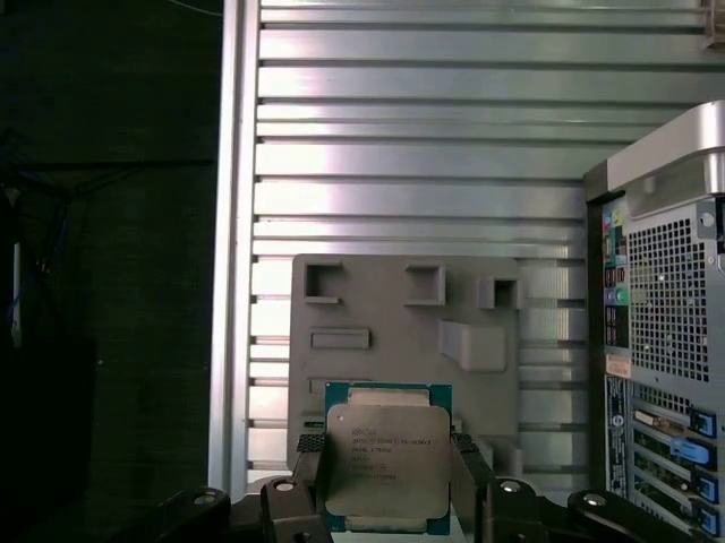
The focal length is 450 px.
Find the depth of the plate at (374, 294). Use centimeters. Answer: 43.1cm.
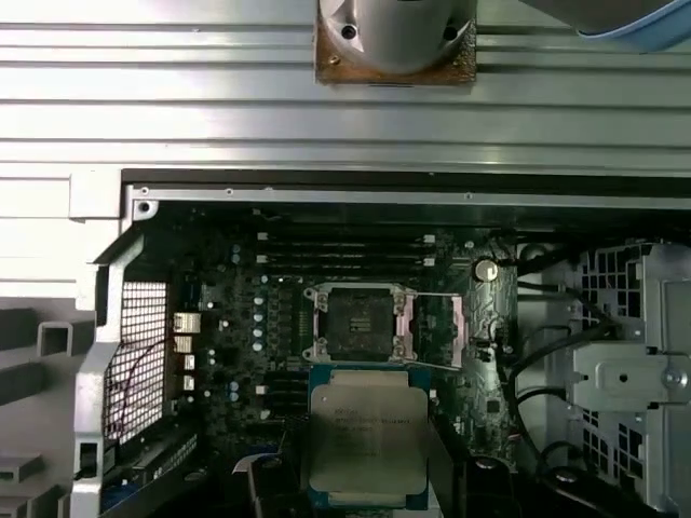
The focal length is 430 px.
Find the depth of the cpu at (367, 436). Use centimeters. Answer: 15.2cm.
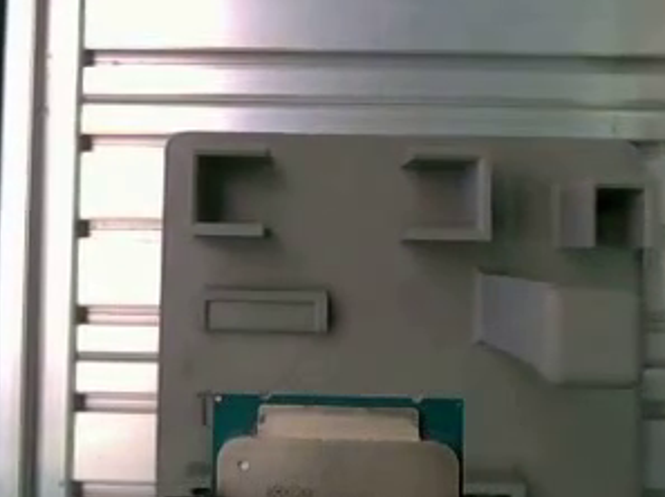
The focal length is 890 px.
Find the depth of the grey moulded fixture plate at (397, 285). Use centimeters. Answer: 40.6cm.
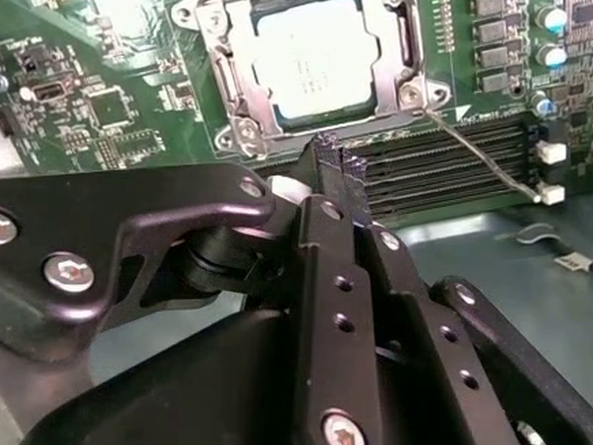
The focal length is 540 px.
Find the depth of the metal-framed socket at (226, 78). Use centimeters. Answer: 21.8cm.
